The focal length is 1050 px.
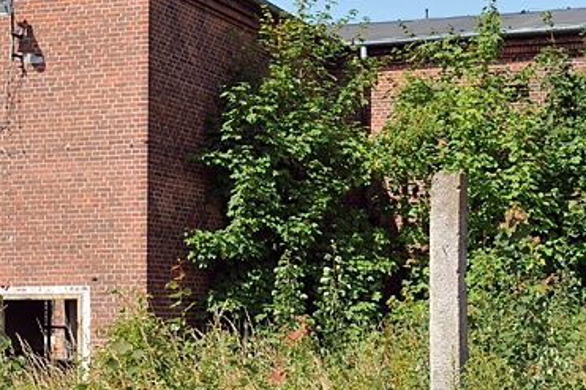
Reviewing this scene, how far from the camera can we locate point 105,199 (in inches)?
530

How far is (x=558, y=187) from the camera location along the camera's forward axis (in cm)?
1509

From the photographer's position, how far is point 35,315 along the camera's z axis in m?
14.2

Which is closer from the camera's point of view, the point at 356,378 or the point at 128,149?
the point at 356,378

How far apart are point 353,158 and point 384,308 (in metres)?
2.32

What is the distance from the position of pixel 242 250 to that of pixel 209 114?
2.01 meters

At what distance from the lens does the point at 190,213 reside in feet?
46.0

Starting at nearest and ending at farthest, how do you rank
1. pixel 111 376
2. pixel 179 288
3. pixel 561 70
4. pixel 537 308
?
pixel 111 376, pixel 537 308, pixel 179 288, pixel 561 70

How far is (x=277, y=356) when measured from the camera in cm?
762

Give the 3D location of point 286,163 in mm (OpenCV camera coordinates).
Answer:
(-70, -422, 14477)

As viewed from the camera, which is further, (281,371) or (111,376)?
(281,371)

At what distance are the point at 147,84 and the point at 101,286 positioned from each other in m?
2.53

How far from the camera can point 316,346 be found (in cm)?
913

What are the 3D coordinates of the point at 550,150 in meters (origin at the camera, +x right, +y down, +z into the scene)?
(3.73, -0.66, 15.08)

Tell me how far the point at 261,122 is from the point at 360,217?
199 centimetres

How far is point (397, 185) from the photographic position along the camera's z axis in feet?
50.4

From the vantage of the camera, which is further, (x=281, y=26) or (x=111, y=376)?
(x=281, y=26)

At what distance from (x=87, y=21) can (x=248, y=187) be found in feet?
9.33

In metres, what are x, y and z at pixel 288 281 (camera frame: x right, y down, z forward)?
(-0.04, 0.78, 9.60)

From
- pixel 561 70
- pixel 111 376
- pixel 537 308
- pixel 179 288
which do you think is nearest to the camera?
pixel 111 376

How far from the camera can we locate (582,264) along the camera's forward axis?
49.0 feet

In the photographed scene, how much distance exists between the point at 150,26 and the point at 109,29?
552 millimetres

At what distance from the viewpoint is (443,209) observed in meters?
5.11
